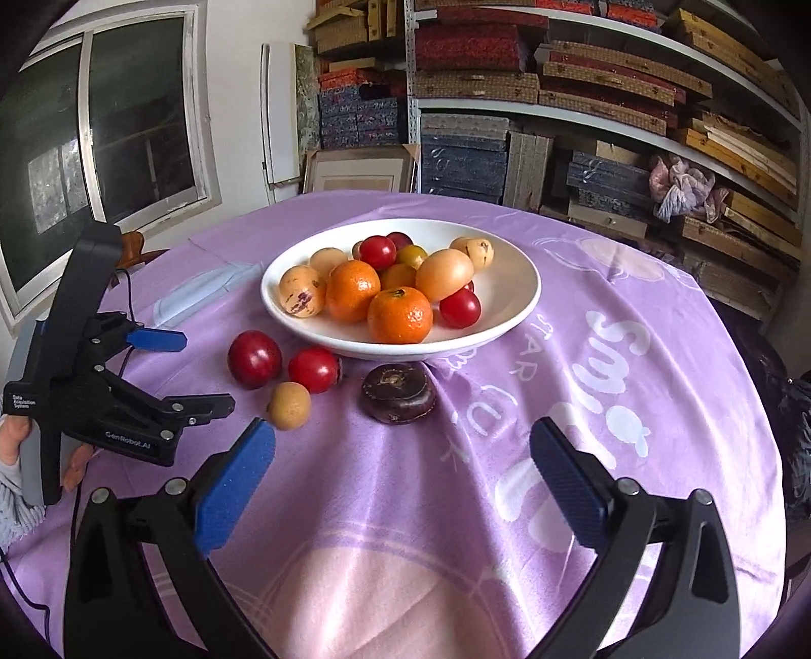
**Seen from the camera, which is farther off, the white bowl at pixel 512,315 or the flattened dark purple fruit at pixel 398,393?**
white bowl

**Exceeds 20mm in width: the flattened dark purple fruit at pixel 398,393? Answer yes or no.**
yes

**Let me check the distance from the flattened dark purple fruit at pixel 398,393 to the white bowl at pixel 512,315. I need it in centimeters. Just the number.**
10.2

